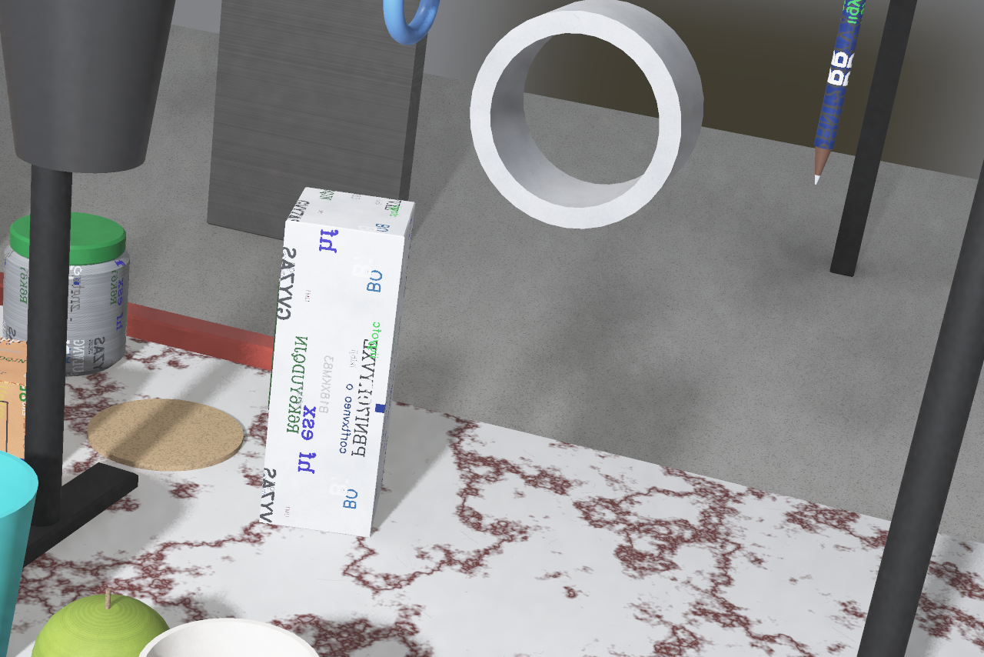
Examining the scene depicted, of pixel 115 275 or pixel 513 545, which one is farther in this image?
pixel 115 275

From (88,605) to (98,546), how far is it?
175 mm

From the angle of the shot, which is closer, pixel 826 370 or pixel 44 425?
pixel 44 425

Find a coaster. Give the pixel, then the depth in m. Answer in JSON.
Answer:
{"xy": [164, 435], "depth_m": 1.026}

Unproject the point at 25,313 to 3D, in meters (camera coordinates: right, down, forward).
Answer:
(-0.332, -0.011, 1.081)

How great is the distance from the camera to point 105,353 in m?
1.108

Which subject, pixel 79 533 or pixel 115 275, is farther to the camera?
pixel 115 275

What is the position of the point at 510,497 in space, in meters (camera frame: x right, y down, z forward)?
(0.012, 0.113, 1.017)

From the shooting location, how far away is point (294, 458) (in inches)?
36.33

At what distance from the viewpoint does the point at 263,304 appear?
306.8cm

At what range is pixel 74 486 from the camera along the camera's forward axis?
3.043 ft

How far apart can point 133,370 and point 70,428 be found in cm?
10.9

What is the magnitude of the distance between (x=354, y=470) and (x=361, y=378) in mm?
61

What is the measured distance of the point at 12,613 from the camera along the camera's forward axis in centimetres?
76.1

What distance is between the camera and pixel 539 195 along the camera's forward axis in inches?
26.50

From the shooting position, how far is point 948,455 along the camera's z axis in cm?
68.3

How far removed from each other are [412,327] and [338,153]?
51.2cm

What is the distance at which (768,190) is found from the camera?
176.05 inches
